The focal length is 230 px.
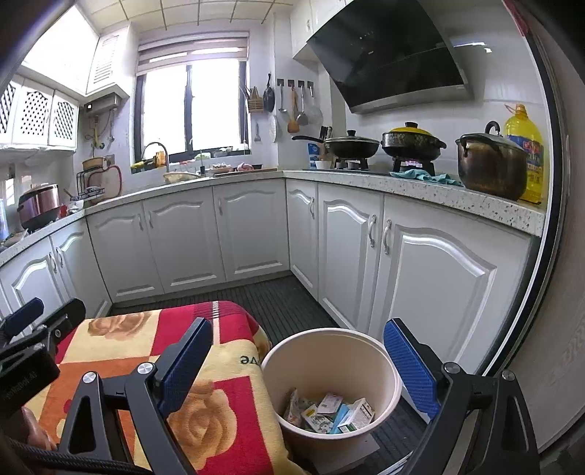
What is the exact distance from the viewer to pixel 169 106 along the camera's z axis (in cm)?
145.9

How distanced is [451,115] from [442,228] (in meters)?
0.76

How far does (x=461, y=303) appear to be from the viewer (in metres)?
0.41

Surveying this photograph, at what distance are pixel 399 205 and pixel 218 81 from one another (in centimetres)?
203.0

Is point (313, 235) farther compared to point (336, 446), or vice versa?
point (313, 235)

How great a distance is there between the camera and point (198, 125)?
64.12 inches

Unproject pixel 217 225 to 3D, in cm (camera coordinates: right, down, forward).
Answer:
(-47.6, -20.9, 133.5)

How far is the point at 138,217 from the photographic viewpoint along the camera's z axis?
1116mm

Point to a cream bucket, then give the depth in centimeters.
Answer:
(384,369), 39.2 centimeters

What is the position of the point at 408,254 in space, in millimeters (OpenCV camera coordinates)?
(312, -13, 559)

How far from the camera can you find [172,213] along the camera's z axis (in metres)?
1.19

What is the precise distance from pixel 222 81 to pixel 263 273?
1802 millimetres

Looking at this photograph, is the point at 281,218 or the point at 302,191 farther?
the point at 281,218

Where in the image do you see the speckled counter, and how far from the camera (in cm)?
[439, 190], 39.6 cm

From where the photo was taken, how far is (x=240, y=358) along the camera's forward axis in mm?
325

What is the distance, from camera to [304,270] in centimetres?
136.6

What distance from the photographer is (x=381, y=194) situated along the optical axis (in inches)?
24.29

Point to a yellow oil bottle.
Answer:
(534,157)

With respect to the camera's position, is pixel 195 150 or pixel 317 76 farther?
pixel 195 150

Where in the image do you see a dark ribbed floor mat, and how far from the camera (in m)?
(282, 303), 1.330 m

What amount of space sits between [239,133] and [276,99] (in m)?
0.53
